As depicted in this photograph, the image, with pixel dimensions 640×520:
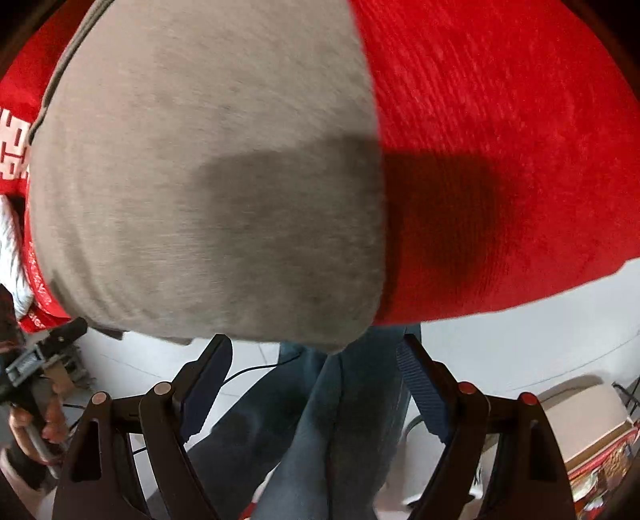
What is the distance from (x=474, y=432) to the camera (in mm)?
51

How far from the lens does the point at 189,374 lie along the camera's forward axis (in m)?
0.084

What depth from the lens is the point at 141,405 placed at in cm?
6.0

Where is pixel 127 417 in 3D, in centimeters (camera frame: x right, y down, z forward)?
(-6.7, 5.1, 5.7)

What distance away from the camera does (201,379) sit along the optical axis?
8.6 centimetres

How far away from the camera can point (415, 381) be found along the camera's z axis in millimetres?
97

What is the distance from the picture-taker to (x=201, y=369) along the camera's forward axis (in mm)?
89

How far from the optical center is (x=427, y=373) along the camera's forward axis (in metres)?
0.088

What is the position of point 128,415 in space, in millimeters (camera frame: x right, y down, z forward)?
(-67, 51, 58)

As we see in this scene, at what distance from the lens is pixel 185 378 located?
0.081 meters

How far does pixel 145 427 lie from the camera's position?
51 millimetres
